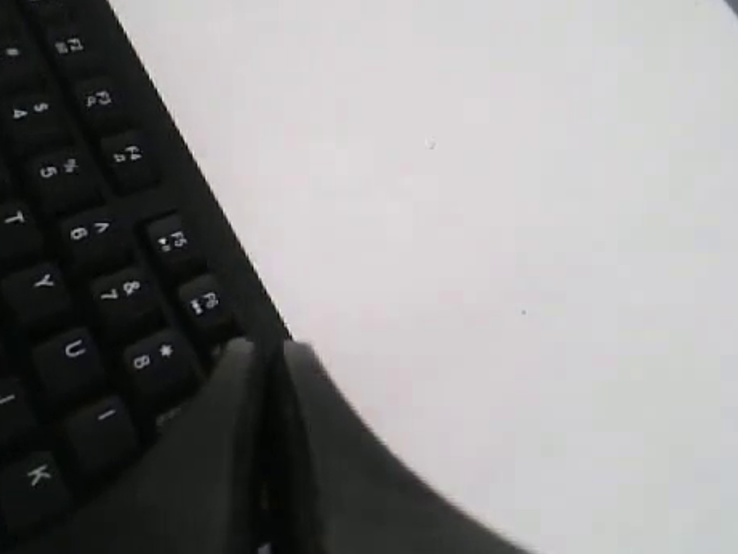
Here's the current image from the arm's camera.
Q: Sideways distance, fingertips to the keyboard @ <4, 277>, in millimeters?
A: left by 63 millimeters
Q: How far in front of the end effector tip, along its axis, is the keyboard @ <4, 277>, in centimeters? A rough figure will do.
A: 8 centimeters
